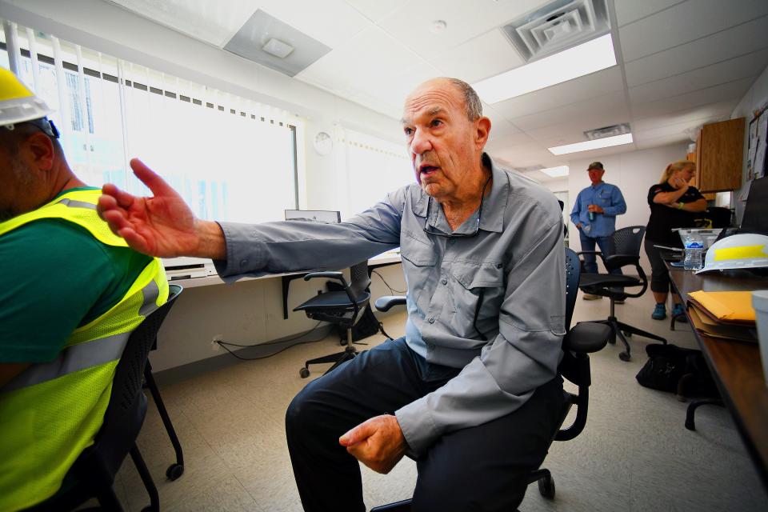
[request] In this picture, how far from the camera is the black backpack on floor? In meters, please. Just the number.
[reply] 1.97
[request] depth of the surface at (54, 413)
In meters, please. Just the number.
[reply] 1.01
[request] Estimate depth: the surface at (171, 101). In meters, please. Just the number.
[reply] 2.48
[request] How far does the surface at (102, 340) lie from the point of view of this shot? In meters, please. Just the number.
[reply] 1.07
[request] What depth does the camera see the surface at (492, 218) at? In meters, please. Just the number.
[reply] 1.21
